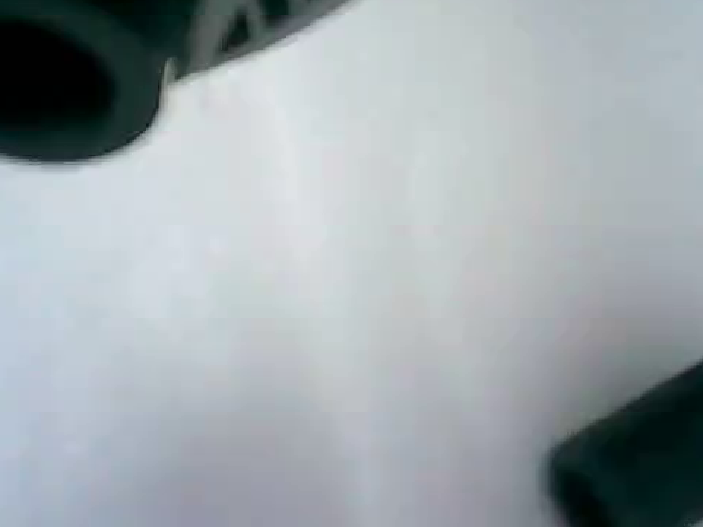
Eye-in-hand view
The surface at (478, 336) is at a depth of 3.8 in.
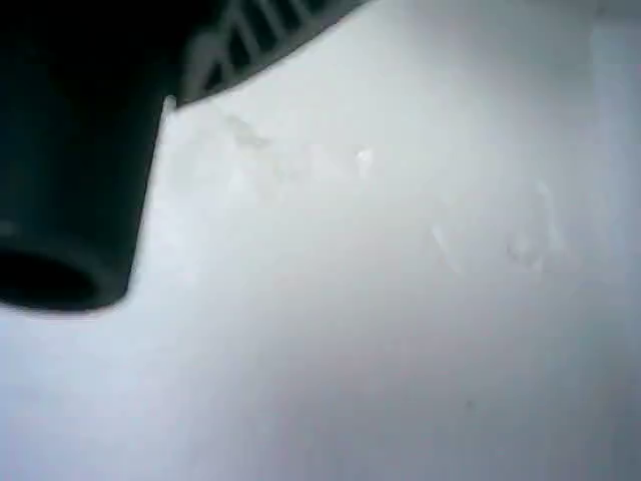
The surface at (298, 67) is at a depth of 3.8 in.
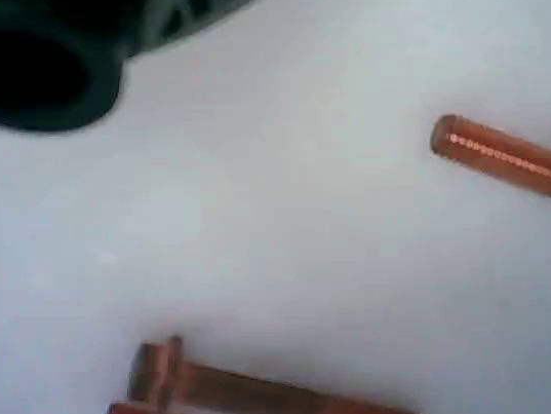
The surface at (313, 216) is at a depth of 4.8 in.
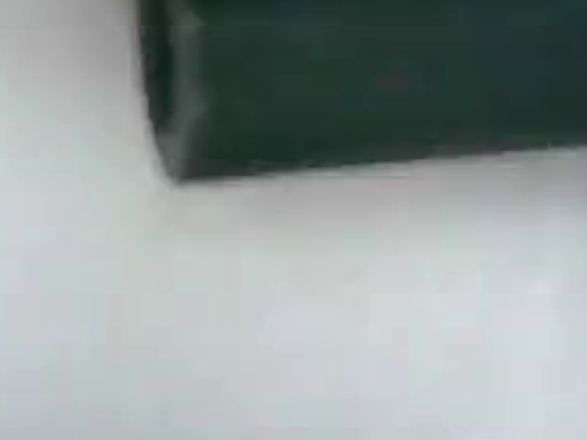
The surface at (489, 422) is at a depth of 2.8 in.
